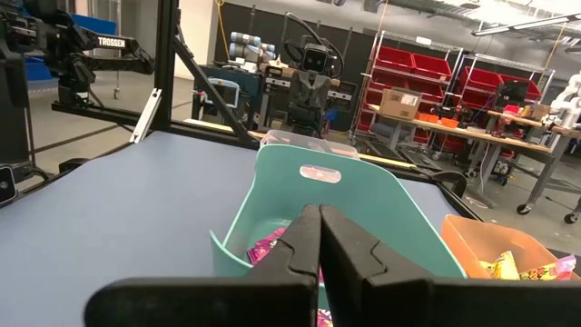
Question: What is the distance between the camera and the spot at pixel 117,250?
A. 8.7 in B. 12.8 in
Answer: B

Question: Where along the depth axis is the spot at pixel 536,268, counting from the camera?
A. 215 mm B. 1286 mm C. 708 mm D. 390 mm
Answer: D

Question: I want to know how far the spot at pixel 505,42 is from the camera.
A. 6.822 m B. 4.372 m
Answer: B

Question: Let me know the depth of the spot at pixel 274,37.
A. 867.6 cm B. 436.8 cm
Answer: B

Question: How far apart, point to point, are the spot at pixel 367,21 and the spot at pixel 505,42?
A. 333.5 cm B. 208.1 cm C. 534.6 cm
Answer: B

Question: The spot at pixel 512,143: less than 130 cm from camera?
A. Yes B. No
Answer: B

